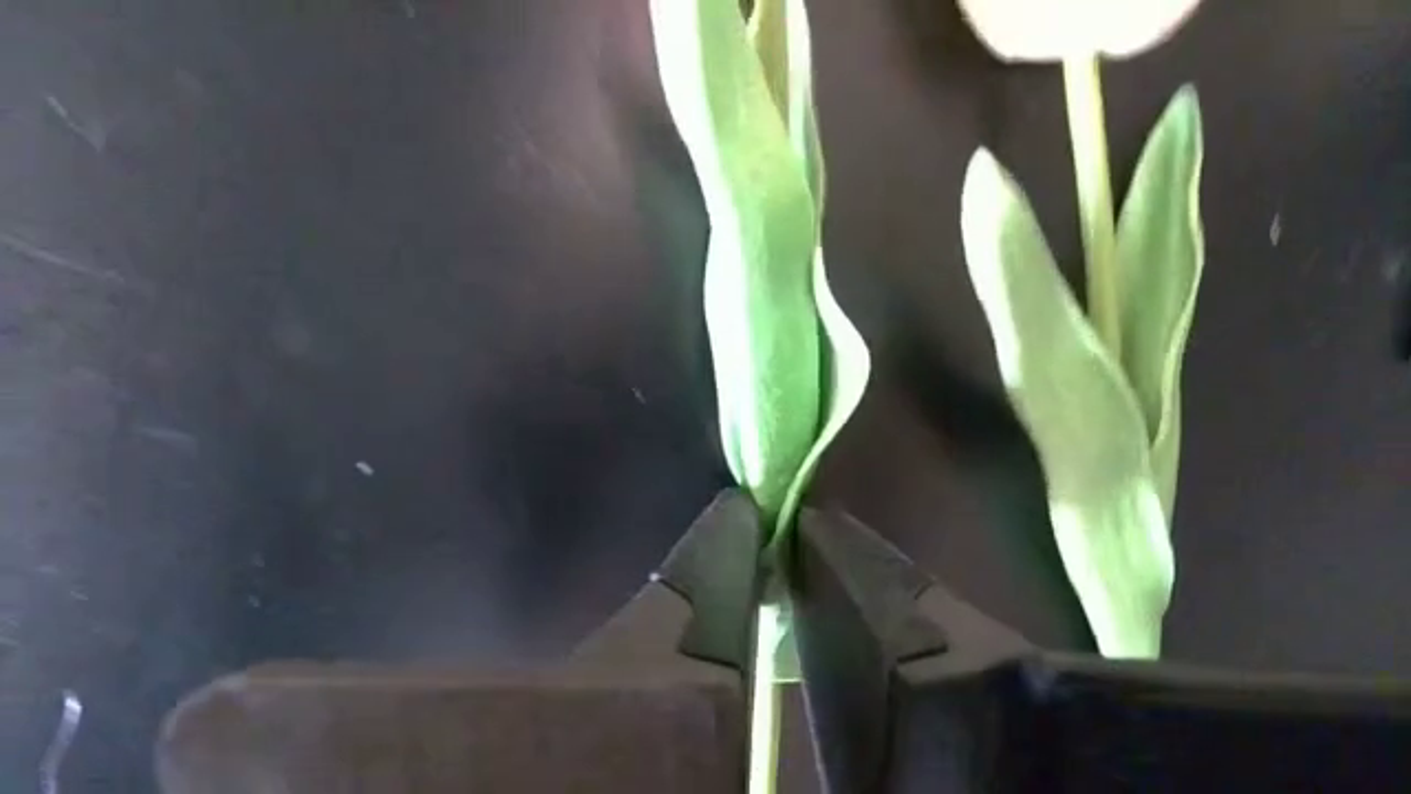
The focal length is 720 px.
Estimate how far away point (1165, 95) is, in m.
0.124
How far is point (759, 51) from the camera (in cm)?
9.9
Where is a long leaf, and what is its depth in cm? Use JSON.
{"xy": [1065, 384], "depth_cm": 11.4}
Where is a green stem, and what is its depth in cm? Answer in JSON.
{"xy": [1081, 67], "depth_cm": 11.7}
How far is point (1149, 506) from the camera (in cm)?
11.7
